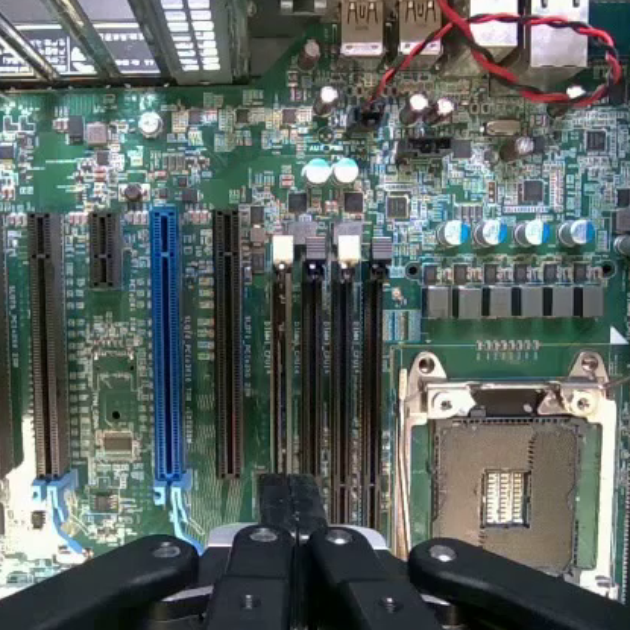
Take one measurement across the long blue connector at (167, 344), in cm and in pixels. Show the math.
Actual size: about 9.1 cm
Edges: (164, 205), (170, 483)
Size in pixels = sqrt((170 - 164)^2 + (483 - 205)^2) = 278 px
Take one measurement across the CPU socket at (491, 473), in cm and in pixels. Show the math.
Actual size: about 7.4 cm
Edges: (403, 473), (614, 473)
Size in pixels = 614 - 403 = 211 px
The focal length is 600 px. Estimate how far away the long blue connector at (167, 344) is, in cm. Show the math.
Depth = focal length * actual size / size in pixels = 600 * 9.1 / 278 = 19.6 cm
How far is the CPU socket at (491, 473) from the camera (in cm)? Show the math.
Depth = focal length * actual size / size in pixels = 600 * 7.4 / 211 = 21.0 cm
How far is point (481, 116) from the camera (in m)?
0.198
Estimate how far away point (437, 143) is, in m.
0.191
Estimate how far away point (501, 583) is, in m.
0.093
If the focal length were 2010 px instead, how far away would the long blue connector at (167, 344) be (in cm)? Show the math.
Depth = focal length * actual size / size in pixels = 2010 * 9.1 / 278 = 65.8 cm
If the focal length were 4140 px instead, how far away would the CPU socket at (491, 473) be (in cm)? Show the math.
Depth = focal length * actual size / size in pixels = 4140 * 7.4 / 211 = 145.2 cm
